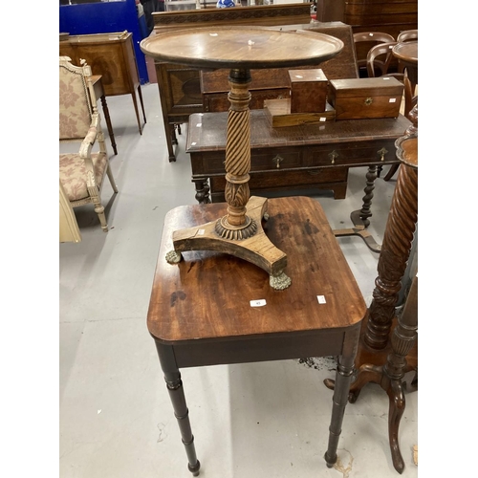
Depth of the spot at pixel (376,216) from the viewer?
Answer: About 2.959 metres.
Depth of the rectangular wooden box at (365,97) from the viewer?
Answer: About 2.343 metres.
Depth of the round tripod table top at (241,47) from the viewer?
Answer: About 1.336 metres.
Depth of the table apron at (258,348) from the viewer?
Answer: About 1.466 metres.
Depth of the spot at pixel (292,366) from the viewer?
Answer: About 2.108 metres.
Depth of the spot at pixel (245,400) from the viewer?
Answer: About 2.000 metres.
